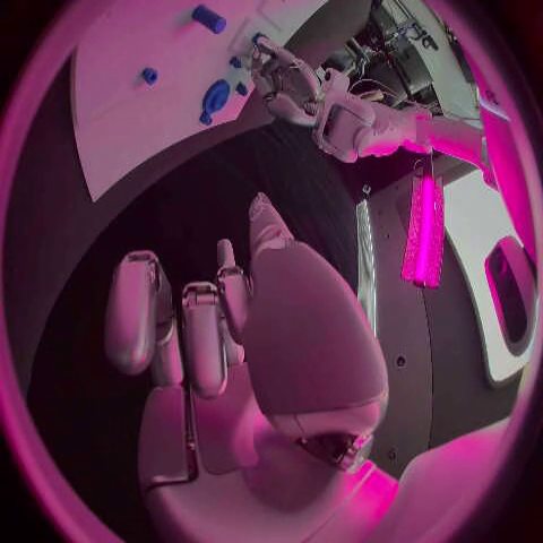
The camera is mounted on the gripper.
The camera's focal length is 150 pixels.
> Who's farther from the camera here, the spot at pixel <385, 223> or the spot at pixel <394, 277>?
spot at pixel <385, 223>
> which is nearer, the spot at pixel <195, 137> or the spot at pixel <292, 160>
spot at pixel <195, 137>
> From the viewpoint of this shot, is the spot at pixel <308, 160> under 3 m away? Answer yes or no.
yes
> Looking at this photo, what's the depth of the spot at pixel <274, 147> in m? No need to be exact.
1.2
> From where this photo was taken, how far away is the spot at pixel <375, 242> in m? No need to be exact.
1.7
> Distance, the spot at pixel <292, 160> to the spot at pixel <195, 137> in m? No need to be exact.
1.3
